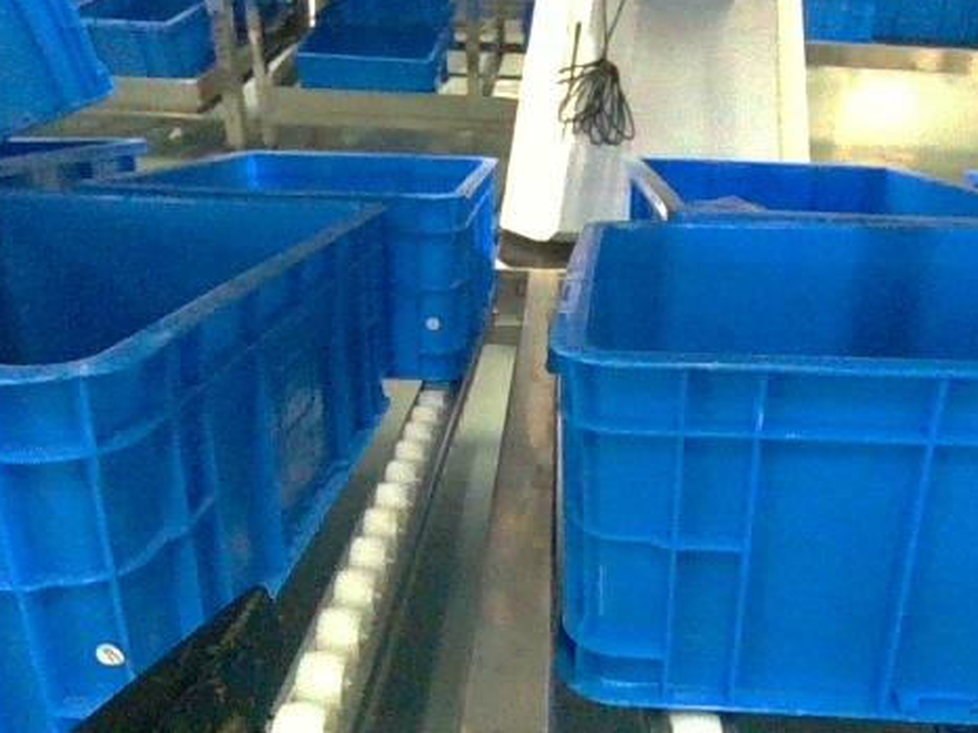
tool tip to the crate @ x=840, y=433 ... 23cm
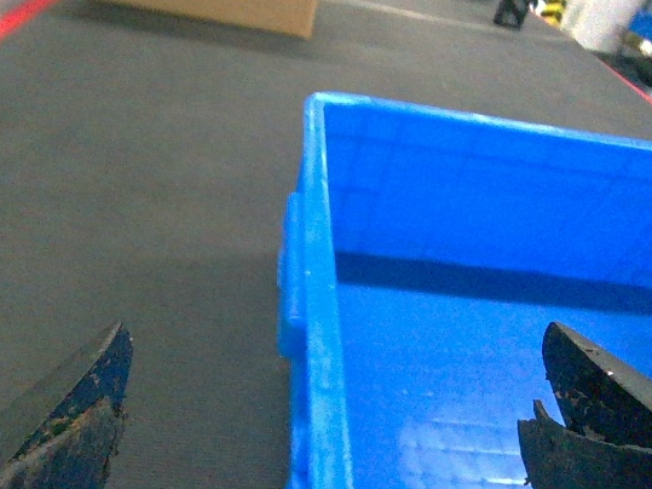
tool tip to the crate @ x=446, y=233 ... 42cm
